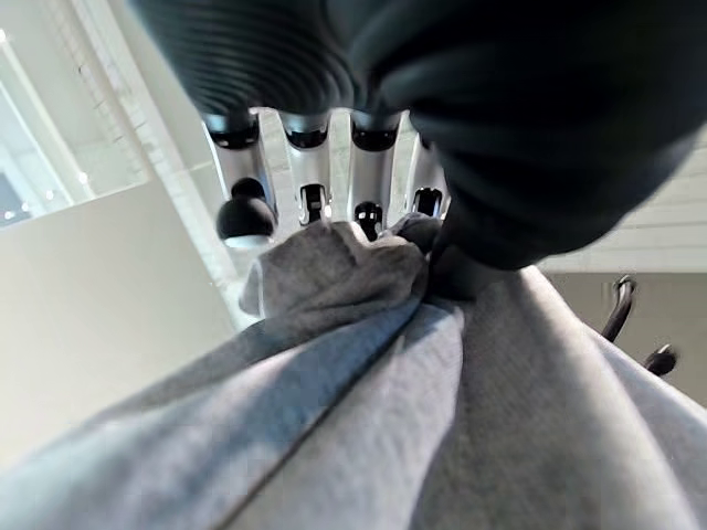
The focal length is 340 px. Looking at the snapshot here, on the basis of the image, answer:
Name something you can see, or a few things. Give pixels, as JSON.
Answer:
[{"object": "bright white ceiling", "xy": [99, 131]}]

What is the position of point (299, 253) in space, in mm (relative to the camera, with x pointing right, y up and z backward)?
(-15, 7, -82)

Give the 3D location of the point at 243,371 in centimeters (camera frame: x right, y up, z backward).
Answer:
(-2.3, -1.7, -6.9)

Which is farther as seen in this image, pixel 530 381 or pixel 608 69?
pixel 530 381

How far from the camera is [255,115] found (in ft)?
0.31

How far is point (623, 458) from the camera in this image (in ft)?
0.18

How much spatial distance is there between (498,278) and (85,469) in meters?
0.09

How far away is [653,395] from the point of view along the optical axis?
7.0cm

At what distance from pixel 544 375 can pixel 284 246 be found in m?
0.06

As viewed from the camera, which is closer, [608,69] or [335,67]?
[608,69]

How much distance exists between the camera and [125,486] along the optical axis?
0.05m

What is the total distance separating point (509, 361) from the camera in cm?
7.4

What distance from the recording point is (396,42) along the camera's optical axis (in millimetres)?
54

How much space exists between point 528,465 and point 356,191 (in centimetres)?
11.5

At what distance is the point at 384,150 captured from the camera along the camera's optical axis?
0.13 m

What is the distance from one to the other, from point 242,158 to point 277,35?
51 millimetres

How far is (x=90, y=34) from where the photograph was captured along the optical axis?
1.27 meters
